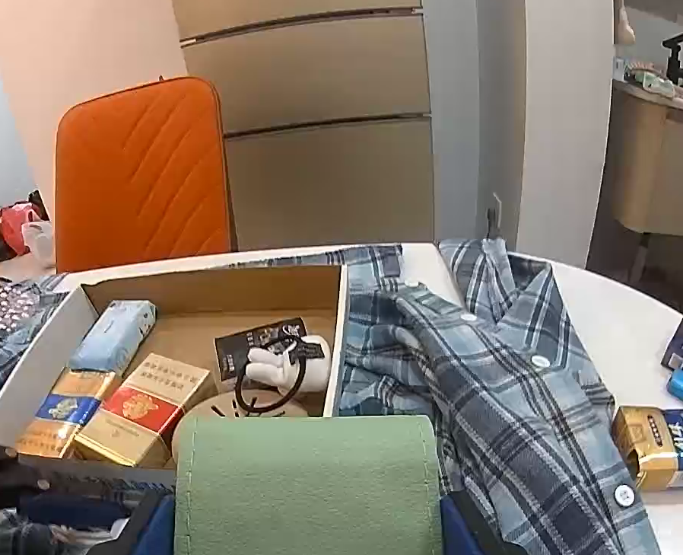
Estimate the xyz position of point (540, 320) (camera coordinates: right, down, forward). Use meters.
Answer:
(0.145, 0.026, 0.318)

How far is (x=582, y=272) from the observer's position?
404 mm

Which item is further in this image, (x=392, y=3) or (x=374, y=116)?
(x=374, y=116)

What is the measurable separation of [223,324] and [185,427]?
255mm

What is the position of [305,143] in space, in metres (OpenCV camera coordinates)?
(-0.077, -0.305, 1.028)

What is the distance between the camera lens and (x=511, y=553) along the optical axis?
0.077 m

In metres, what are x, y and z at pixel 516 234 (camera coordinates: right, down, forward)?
(0.476, -0.133, 1.216)

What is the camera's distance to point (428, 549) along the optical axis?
9.6 centimetres

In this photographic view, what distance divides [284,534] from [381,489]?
0.026 m

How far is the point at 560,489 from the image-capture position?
0.603 feet

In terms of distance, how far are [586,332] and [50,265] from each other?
2.592m

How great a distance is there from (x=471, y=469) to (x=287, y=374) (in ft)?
0.383

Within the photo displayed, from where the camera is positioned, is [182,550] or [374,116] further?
[374,116]

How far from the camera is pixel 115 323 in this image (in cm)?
33.5

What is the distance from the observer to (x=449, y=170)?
5.229 ft

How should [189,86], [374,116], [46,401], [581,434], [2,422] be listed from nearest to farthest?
[581,434], [2,422], [46,401], [189,86], [374,116]

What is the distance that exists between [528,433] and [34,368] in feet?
1.129

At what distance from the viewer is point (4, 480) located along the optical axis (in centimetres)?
16.5

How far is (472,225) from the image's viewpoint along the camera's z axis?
170.0cm

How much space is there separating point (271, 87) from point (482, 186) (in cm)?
86.2

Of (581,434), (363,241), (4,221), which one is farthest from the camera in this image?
(4,221)

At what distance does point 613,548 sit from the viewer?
156 mm

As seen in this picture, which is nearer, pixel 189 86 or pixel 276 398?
pixel 276 398
